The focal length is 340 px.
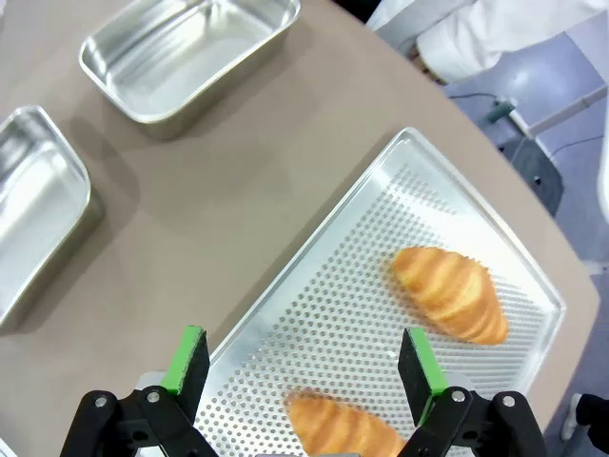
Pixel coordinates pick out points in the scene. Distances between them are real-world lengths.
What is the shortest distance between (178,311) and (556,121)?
5.807 ft

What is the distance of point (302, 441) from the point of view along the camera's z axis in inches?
9.61

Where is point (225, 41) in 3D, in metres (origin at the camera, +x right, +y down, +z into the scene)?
(-0.081, -0.196, 0.306)

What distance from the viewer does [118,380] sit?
0.795ft

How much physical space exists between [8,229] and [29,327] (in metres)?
0.092

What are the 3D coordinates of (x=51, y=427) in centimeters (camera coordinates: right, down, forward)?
(-23.3, 17.8, 21.7)

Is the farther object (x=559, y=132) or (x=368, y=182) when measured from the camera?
(x=559, y=132)

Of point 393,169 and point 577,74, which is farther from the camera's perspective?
point 577,74

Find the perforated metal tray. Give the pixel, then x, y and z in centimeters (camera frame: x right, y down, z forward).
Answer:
(380, 214), at (6.9, -1.8, 31.1)

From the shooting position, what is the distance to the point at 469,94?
1518mm

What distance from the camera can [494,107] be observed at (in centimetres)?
154.1

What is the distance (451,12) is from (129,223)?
0.458m

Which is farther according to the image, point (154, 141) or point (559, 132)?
point (559, 132)

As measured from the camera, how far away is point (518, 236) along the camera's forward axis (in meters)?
0.348

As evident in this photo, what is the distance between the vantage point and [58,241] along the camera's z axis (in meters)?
0.196

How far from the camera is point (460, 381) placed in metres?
0.095

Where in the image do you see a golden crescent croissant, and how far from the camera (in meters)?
(342, 427), 0.238 meters

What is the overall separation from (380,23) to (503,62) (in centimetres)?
181.2

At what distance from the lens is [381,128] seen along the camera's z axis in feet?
1.075
